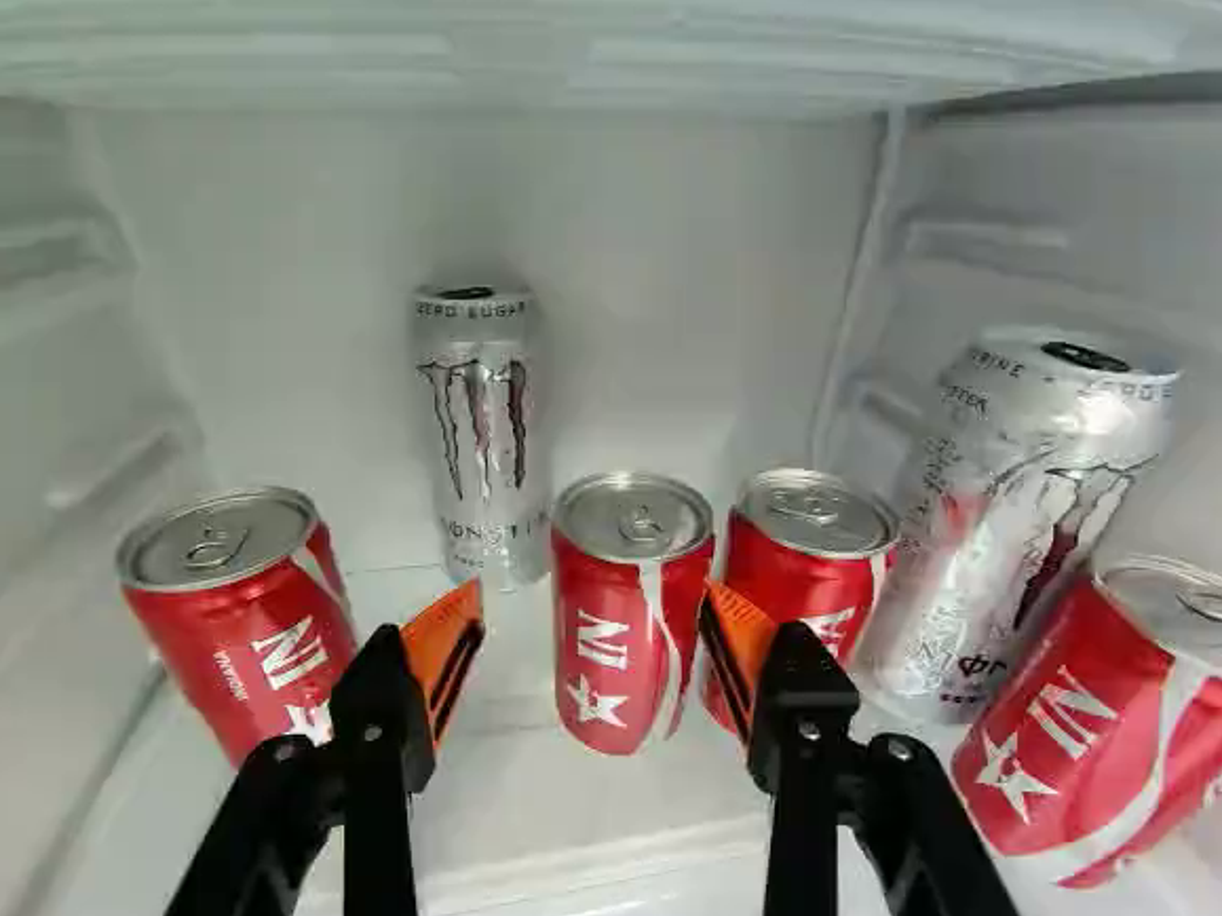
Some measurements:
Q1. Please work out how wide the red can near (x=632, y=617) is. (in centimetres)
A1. approximately 5.0 cm

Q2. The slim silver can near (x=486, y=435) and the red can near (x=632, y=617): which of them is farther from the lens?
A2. the slim silver can

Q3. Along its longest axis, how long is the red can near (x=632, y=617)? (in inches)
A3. approximately 4.3 in

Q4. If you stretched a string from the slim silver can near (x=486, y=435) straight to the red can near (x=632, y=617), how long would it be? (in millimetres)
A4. approximately 115 mm

